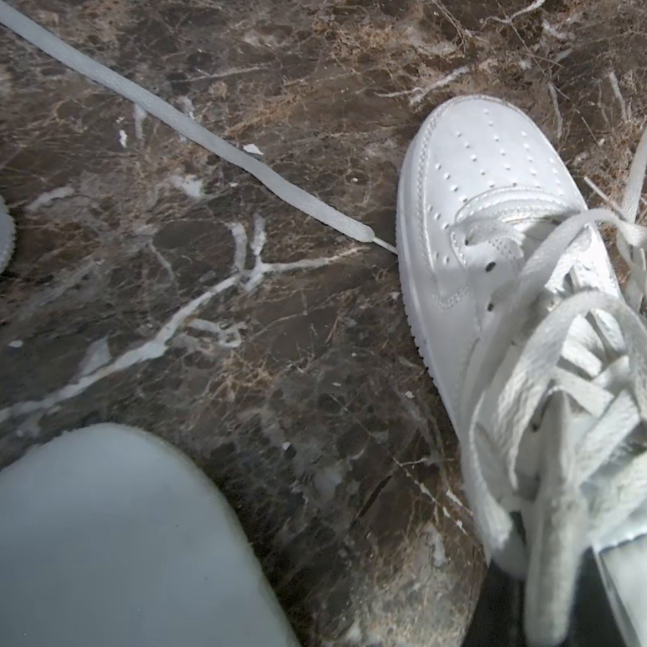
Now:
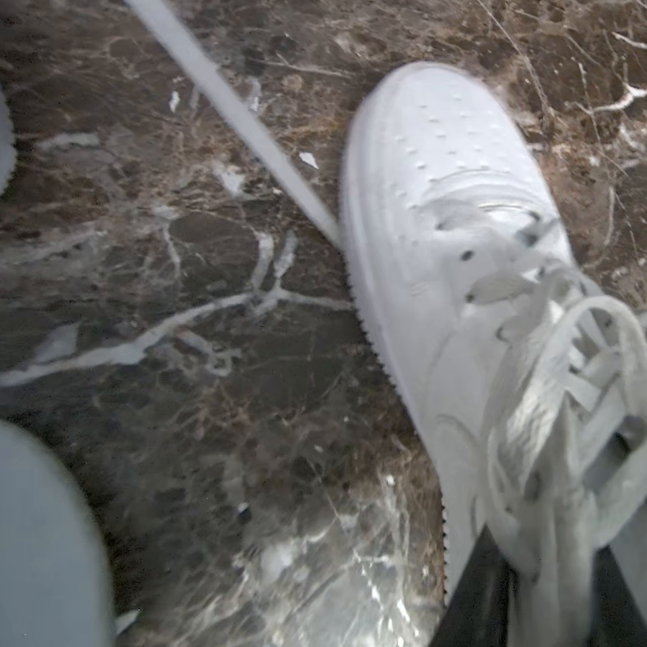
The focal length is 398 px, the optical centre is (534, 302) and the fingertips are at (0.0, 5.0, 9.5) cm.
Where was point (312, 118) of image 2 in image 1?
[245, 113]
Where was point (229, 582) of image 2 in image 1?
[293, 506]
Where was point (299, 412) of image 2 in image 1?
[310, 359]
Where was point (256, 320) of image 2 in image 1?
[250, 294]
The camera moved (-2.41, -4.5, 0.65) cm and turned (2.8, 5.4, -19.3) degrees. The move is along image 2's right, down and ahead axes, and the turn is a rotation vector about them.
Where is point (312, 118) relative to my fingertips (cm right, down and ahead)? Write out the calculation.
In image 1: (245, 113)
Lens distortion: small
Without the rotation = (245, 113) rotated by (-2.8, -5.4, 19.3) degrees = (275, 31)
Parallax in y = 31 - 118 = -87 px
Pixels from centre = 31 - 302 = -271 px
Depth = (focal length * move down - pixels from centre * move ahead) / parallax = (398 * (-4.5) - (-271) * 0.65) / (-87) = (-1791 - (-176.15)) / (-87) = -1614.85 / (-87) = 18.6 cm
Right of the camera: about -10.4 cm
Down from the camera: about -8.0 cm
From the fingertips = (right, down, depth) - fingertips = (-10.4, -8.0, 18.6) - (0.0, 5.0, 9.5) = (-10.4, -13.0, 9.1) cm
If I closed now, would that point be between the fingertips? no
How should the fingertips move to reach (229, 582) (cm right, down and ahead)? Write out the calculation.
In image 1: (293, 506)
Lens distortion: small
Without the rotation = (293, 506) rotated by (-2.8, -5.4, 19.3) degrees = (168, 439)
Parallax in y = 439 - 582 = -143 px
Pixels from centre = 439 - 302 = 137 px
Depth = (focal length * move down - pixels from centre * move ahead) / parallax = (398 * (-4.5) - 137 * 0.65) / (-143) = (-1791 - 89.05) / (-143) = -1880.05 / (-143) = 13.1 cm
Right of the camera: about -10.0 cm
Down from the camera: about 8.7 cm
From the fingertips = (right, down, depth) - fingertips = (-10.0, 8.7, 13.1) - (0.0, 5.0, 9.5) = (-10.0, 3.7, 3.6) cm
If I closed now, would that point be between the fingertips? no
